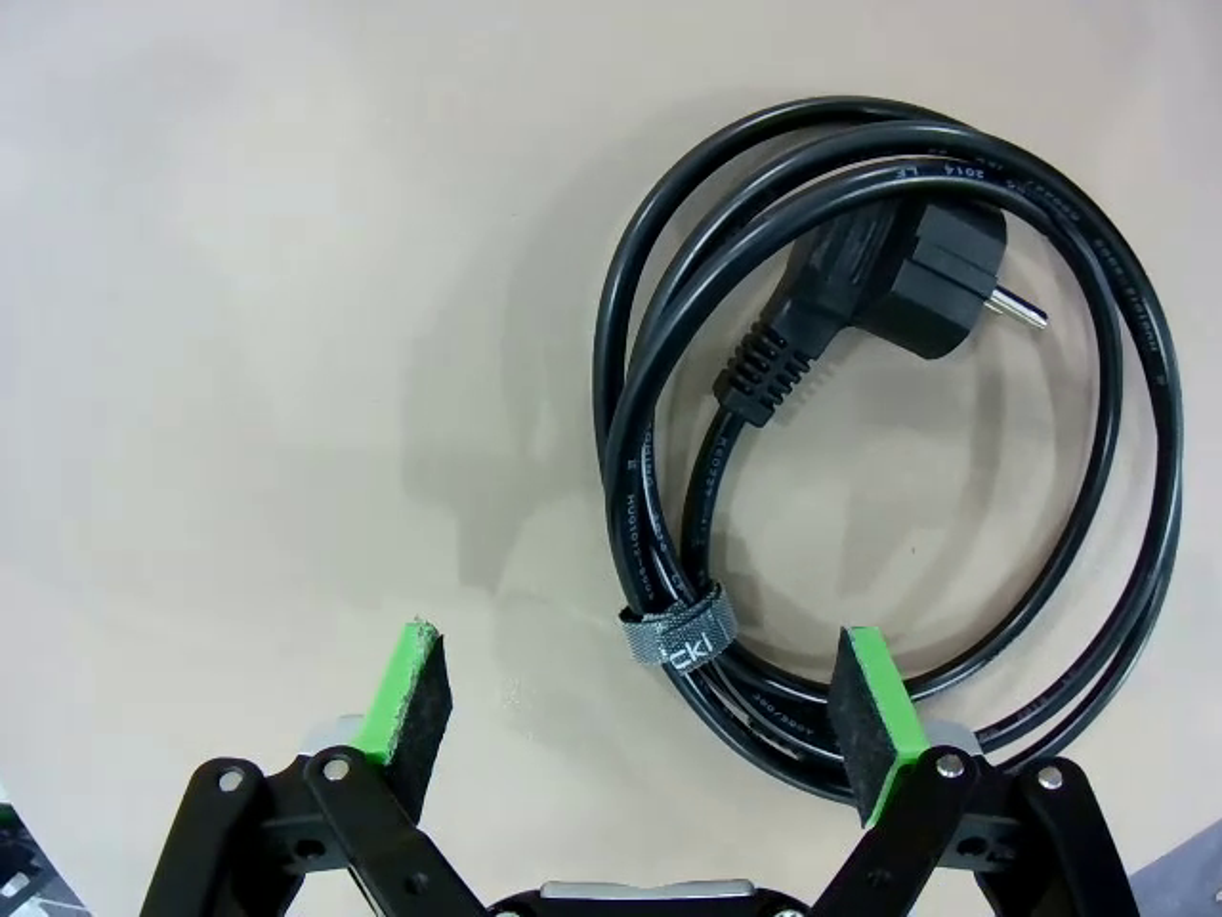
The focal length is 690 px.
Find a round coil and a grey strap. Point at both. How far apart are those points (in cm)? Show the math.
Round coil: pixel (631, 440), depth: about 13.4 cm
Grey strap: pixel (673, 640), depth: about 14.3 cm
Difference in the image plane: about 4.3 cm
Depth difference = 14.3 - 13.4 = 0.9 cm
Straight-line distance = sqrt(difference in the image plane^2 + depth difference^2) = sqrt(4.3^2 + 0.9^2) = 4.4 cm
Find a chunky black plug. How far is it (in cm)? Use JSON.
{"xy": [934, 260], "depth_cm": 11.6}
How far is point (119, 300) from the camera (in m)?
0.152
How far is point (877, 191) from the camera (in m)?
0.113
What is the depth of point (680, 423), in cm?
15.5
